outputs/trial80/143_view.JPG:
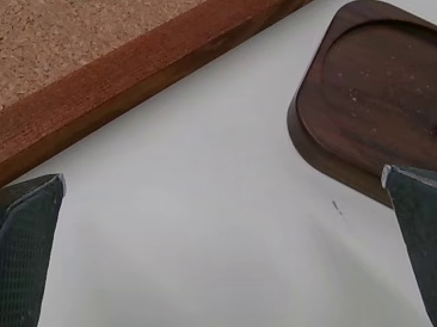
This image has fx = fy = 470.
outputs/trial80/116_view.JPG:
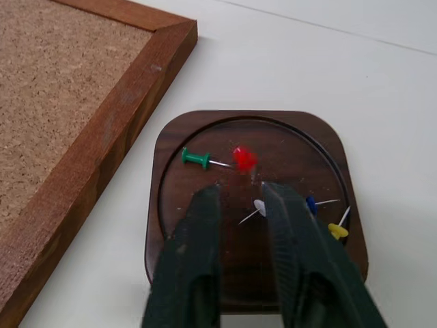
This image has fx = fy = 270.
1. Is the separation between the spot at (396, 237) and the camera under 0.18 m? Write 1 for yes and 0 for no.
1
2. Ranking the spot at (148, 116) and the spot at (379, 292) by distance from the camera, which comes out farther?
the spot at (148, 116)
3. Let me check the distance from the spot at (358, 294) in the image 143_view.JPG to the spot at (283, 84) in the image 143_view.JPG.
~0.084 m
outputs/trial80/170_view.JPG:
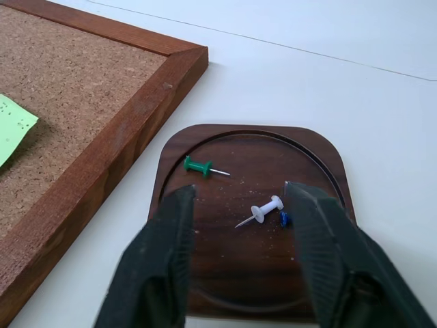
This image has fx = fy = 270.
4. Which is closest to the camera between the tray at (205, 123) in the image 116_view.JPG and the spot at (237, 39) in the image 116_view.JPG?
the tray at (205, 123) in the image 116_view.JPG
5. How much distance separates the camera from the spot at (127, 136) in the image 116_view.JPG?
~0.128 m
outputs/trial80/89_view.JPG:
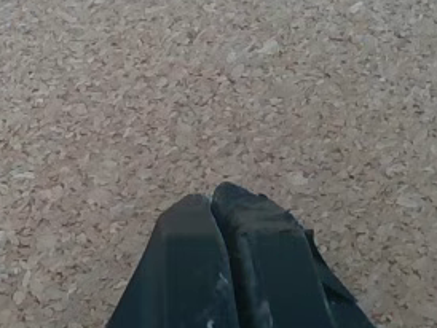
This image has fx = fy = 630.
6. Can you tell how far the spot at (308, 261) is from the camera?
~0.077 m
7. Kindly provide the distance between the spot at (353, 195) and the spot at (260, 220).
~0.034 m
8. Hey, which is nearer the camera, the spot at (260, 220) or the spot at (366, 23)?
the spot at (260, 220)
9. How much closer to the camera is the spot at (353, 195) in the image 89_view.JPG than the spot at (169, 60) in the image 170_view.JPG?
0.052 m
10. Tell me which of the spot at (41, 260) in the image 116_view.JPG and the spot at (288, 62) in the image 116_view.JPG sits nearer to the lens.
the spot at (41, 260) in the image 116_view.JPG
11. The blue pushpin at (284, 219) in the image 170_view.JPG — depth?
~0.114 m
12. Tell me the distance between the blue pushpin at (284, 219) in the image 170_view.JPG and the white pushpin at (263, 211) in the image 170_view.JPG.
~0.010 m
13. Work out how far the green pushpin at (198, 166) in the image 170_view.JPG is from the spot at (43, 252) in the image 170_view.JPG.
~0.074 m
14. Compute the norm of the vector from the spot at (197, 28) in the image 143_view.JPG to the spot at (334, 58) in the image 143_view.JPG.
~0.058 m
